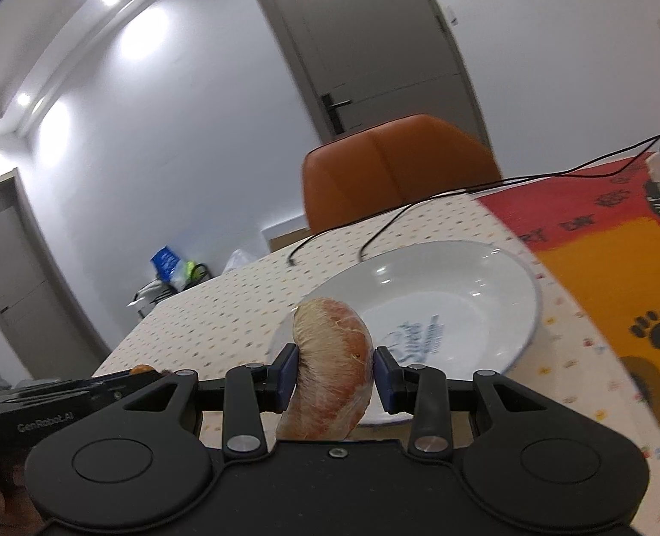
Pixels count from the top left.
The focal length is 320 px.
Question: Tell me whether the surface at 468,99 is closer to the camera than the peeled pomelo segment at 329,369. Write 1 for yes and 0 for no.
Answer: 0

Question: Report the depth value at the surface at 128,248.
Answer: 2040 mm

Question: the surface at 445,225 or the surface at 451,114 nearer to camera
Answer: the surface at 445,225

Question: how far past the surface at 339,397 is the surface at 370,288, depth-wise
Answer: 197 mm

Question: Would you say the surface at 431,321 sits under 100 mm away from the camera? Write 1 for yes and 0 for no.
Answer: 0

